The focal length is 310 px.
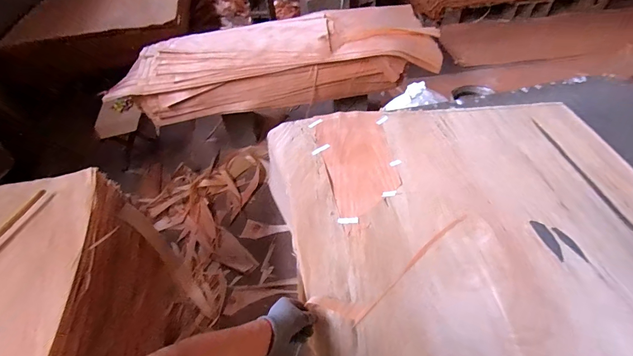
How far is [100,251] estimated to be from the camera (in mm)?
831

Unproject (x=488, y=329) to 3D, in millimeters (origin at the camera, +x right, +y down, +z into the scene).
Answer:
(310, 273, 573)

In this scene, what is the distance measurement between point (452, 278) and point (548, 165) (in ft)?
1.526

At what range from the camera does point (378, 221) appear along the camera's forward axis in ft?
2.432

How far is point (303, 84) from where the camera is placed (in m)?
1.681

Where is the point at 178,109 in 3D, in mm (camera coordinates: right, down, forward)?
(-715, -353, 1612)

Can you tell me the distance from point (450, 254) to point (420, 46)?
137.6 cm

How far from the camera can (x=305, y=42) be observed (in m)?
1.601

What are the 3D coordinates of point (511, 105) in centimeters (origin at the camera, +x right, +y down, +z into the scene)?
(65.1, -24.3, 105.3)

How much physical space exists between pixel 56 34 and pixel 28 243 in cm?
206.5

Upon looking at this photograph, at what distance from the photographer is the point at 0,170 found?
1857 millimetres

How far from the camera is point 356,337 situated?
0.587 m

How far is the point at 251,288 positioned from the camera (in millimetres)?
1445

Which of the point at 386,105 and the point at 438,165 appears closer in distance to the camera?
the point at 438,165

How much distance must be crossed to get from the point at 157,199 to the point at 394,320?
161.1 cm

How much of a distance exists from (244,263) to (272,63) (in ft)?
3.353

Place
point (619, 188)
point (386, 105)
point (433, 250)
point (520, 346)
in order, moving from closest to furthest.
1. point (520, 346)
2. point (433, 250)
3. point (619, 188)
4. point (386, 105)

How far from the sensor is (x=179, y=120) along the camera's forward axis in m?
1.661

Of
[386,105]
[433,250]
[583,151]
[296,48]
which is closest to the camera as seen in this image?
[433,250]

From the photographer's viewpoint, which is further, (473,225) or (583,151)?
(583,151)

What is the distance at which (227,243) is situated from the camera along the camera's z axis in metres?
1.604

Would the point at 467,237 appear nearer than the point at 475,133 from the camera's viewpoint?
Yes

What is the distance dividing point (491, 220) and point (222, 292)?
3.850 ft
